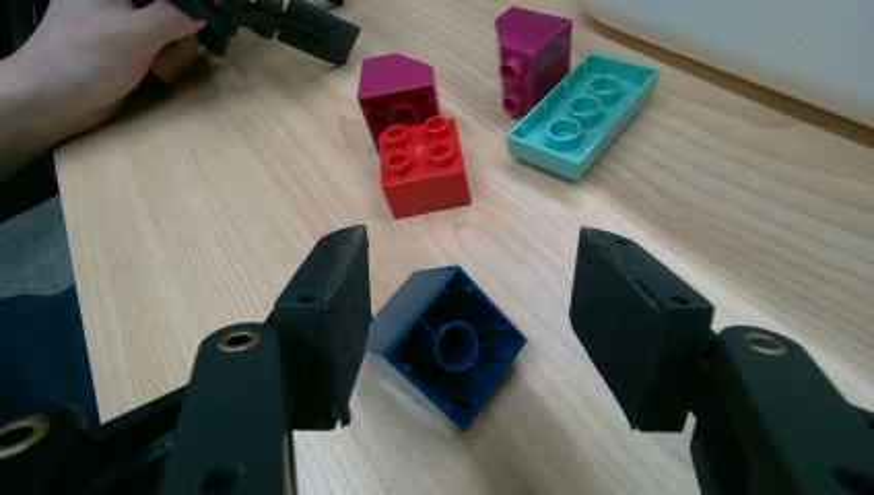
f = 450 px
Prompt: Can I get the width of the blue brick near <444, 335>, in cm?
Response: 3.9 cm

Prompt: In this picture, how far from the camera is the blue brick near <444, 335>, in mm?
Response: 125 mm

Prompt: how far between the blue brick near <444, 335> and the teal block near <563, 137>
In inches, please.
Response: 3.9 in

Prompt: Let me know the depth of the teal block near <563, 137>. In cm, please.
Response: 17.8 cm

